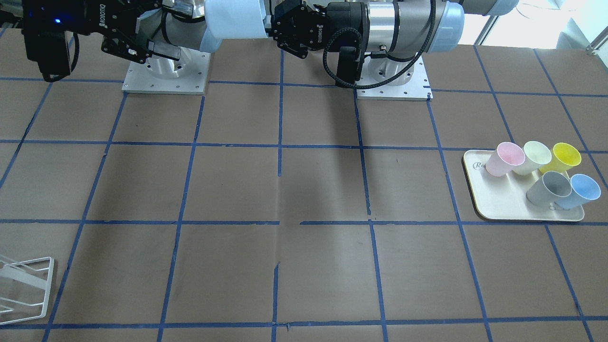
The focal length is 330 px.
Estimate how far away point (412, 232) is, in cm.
85.9
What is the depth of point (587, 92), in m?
1.139
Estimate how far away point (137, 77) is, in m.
1.058
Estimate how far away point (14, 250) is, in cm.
78.3
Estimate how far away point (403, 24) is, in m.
0.505
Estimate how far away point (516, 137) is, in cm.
103.1
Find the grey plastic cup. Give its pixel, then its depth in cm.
(552, 187), 88.7 cm
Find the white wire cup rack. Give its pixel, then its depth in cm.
(24, 287), 73.3 cm
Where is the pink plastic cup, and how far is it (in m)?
(507, 155), 0.936 m
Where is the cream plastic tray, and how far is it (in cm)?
(505, 197), 91.4 cm
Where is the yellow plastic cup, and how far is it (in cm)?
(563, 156), 93.0 cm
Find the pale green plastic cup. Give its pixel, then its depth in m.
(536, 153), 0.931 m
